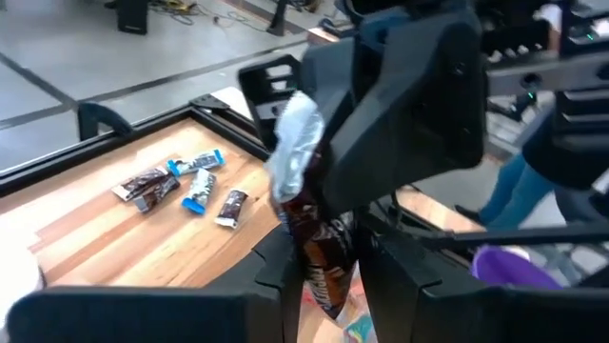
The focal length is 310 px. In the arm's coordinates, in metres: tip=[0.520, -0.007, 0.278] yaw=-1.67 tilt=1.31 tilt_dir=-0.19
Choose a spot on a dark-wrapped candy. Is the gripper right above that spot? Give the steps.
Dark-wrapped candy: at (319, 242)
Spot straight below the gripper: (335, 227)
Gap right in the image ≈ -0.010 m
Gap up in the image ≈ -0.019 m
Image right, in the arm's axes = (cos(yaw), sin(yaw)) = (cos(-1.67), sin(-1.67)) = (-0.099, -0.995)
Image up, in the arm's axes = (-sin(yaw), cos(yaw)) = (0.995, -0.099)
Move = gap right × image right + gap up × image up = -0.010 × (-0.099, -0.995) + (-0.019) × (0.995, -0.099) = (-0.018, 0.012) m
Target = tip + move = (0.520, -0.007) + (-0.018, 0.012) = (0.502, 0.005) m
Distance to move = √((-0.018)² + 0.012²) = 0.022 m
Lined up (within 0.02 m)? 0.022 ≥ 0.02, so no
